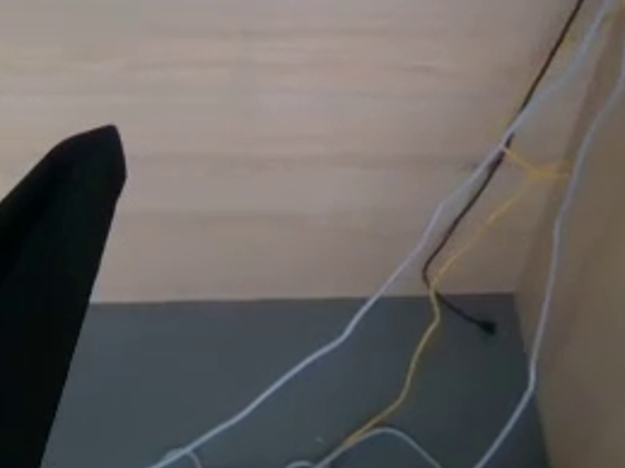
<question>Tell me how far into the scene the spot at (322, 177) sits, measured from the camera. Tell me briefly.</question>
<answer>Measured from the camera, the spot at (322, 177) is 40.3 inches away.</answer>
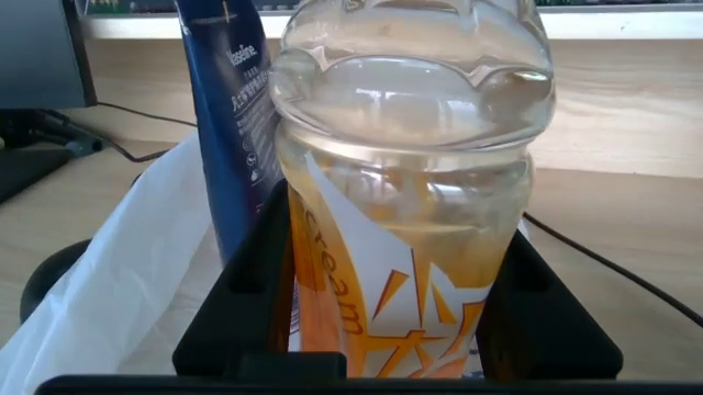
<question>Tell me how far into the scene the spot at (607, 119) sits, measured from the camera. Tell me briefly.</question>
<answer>Measured from the camera, the spot at (607, 119) is 16.0 inches away.</answer>
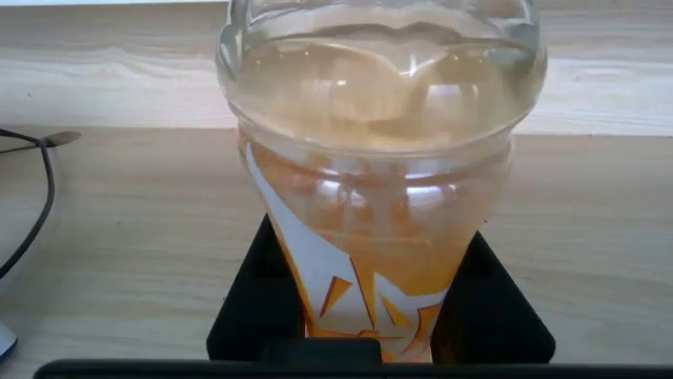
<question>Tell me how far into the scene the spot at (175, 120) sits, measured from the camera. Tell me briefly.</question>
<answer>Measured from the camera, the spot at (175, 120) is 17.7 inches away.</answer>
